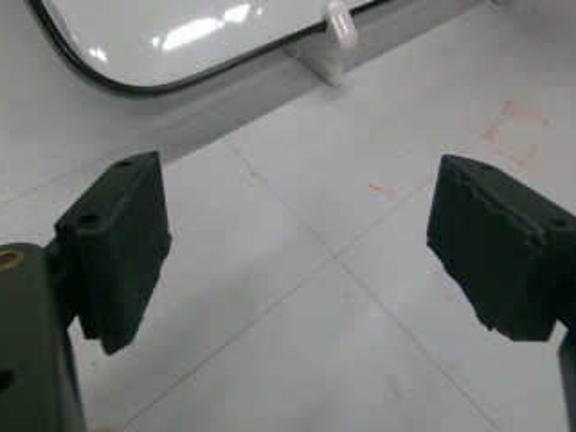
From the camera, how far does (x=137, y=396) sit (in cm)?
11.7

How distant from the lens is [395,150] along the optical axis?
19.1 cm

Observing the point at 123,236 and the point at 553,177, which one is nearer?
the point at 123,236

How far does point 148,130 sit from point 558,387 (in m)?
0.190

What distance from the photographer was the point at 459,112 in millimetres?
214

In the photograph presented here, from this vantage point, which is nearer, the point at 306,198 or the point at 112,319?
the point at 112,319

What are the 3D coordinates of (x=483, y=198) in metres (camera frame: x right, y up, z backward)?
(0.043, 0.004, -0.087)

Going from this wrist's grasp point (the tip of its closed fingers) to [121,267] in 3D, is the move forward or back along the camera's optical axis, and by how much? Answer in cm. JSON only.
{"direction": "back", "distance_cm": 3.2}

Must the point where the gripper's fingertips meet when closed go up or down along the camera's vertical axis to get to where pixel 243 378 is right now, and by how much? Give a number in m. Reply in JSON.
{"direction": "down", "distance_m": 0.057}

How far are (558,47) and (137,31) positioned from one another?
0.273m

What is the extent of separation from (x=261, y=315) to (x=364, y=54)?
0.165 metres

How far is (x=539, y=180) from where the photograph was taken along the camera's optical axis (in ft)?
0.648

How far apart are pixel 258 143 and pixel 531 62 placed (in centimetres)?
19.5

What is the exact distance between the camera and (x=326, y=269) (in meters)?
0.151

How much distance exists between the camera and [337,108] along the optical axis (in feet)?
0.653

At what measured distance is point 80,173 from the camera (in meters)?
0.154

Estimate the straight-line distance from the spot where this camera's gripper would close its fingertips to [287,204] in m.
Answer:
0.056

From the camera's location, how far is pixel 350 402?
0.127 m

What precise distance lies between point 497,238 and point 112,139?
151 mm

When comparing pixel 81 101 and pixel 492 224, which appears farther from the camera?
pixel 81 101

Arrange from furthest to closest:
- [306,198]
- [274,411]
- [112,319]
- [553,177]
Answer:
[553,177] → [306,198] → [274,411] → [112,319]

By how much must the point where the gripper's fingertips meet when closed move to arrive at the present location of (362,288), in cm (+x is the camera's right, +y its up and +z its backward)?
(2.7, -3.2, -4.2)

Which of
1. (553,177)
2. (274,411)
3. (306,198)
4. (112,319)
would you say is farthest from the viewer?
(553,177)

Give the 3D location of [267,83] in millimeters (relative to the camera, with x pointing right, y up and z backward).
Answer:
(-11, 68, -201)

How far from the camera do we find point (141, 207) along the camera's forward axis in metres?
0.088

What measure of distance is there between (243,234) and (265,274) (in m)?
0.018

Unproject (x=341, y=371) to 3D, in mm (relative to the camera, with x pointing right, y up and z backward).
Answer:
(18, -52, -132)
